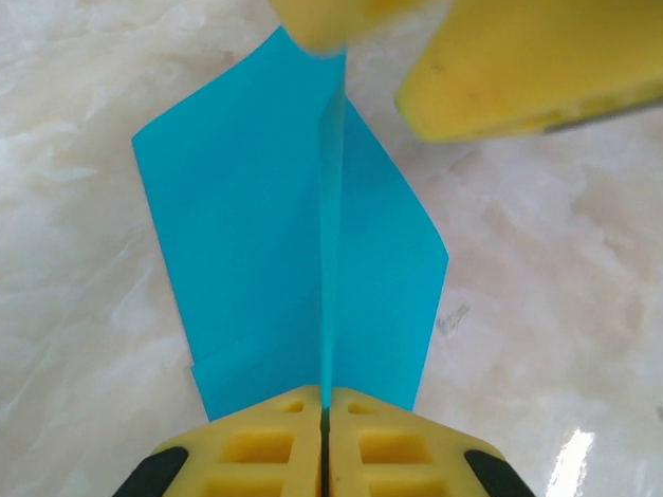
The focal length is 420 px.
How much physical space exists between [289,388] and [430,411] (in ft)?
0.14

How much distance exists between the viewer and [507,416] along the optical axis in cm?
12.5

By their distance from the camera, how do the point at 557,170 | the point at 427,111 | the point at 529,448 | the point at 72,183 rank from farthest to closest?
1. the point at 557,170
2. the point at 72,183
3. the point at 529,448
4. the point at 427,111

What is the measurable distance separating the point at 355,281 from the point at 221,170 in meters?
0.07

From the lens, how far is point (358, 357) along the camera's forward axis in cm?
13.1

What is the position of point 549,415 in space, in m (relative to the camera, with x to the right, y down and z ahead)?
(0.066, 0.051, 0.126)

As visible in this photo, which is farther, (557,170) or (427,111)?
(557,170)

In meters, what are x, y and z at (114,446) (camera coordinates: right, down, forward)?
(-0.060, 0.055, 0.113)

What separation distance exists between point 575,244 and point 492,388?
0.07m

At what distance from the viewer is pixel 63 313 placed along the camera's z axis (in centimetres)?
12.9

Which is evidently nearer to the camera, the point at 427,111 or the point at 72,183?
the point at 427,111

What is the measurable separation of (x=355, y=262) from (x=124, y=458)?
0.09m

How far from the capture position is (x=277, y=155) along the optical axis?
0.17 m

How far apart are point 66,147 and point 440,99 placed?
148 mm

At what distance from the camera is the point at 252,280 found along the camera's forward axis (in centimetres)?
14.1

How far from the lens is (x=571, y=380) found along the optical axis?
0.433 ft

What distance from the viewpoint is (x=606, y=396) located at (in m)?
0.13

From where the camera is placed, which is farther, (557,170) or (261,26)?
(261,26)

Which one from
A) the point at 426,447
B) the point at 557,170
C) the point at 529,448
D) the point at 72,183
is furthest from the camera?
the point at 557,170

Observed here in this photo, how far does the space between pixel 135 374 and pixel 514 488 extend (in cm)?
10.7

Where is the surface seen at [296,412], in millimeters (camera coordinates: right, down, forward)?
(-6, 30, 76)

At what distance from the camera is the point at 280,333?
134 millimetres

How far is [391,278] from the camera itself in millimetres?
145
